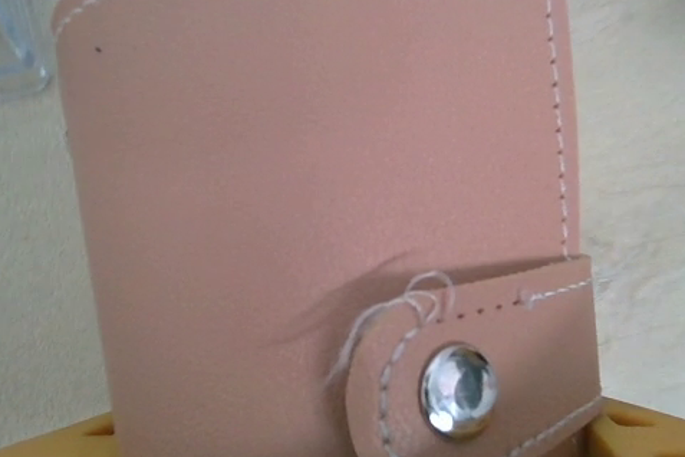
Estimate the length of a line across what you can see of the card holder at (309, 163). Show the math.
Real size ≈ 5.9 cm
Opposite edges: (93, 282), (578, 236)
Size in pixels = √((578 - 93)² + (282 - 236)²) = 487 px
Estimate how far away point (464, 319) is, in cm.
5.9
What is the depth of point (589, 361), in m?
0.07
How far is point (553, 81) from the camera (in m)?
0.07
